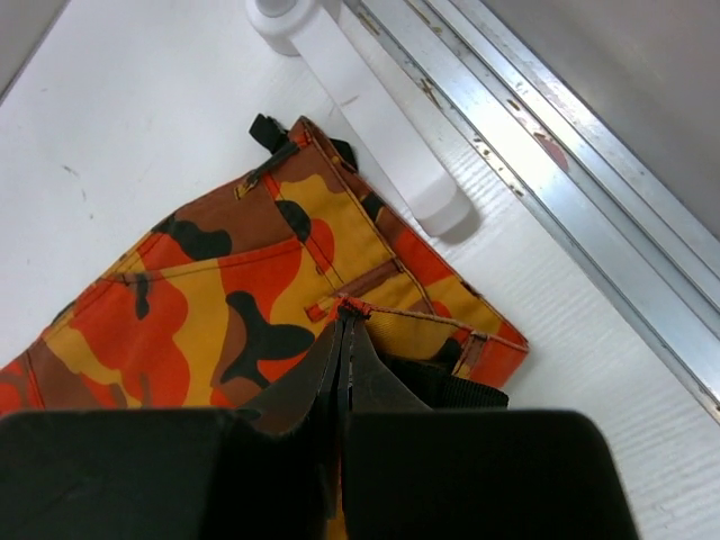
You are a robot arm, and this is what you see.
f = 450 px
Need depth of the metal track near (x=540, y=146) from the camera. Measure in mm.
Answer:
248 millimeters from the camera.
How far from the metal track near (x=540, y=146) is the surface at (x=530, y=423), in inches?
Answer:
Best guess: 9.7 inches.
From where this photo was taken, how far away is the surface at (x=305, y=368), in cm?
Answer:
About 10.1 centimeters.
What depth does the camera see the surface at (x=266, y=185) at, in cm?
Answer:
Around 29.9 centimeters.
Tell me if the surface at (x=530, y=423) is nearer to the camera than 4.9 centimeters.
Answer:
yes
